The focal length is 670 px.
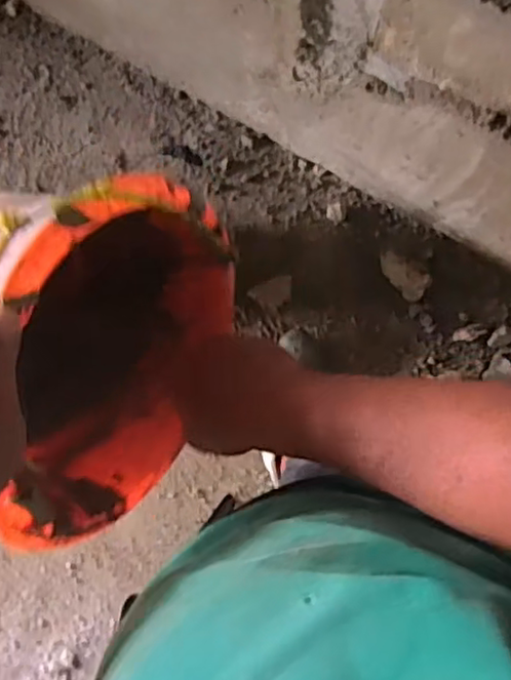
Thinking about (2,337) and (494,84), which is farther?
(494,84)

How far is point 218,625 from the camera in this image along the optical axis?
32.0 cm

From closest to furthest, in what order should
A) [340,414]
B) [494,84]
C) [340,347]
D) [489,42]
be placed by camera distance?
[340,414], [489,42], [494,84], [340,347]

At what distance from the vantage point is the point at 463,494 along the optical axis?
358 mm

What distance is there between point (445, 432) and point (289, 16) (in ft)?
2.097

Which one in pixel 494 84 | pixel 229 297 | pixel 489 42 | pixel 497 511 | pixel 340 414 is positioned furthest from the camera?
pixel 494 84

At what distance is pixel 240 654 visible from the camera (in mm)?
302

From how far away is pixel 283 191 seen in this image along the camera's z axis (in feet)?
4.345

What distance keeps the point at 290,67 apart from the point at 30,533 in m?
0.752

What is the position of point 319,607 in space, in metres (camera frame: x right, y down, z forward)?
(0.029, 0.121, 0.308)

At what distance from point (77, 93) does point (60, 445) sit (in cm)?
97.3

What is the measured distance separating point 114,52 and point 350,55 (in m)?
0.656

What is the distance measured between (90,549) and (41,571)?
109 mm

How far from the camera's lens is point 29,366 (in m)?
0.682

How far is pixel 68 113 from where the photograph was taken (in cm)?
133.9

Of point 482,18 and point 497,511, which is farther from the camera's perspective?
point 482,18

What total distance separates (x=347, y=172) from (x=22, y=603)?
1.069 meters

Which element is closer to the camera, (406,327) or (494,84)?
(494,84)

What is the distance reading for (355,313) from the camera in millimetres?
1303

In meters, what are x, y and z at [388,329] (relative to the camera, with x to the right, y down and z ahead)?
(0.258, -0.022, 1.282)

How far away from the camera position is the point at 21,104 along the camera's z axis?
134.4 cm

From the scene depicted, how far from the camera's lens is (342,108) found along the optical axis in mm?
975

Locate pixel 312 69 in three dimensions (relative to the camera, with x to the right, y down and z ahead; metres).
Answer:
(0.081, -0.385, 0.927)
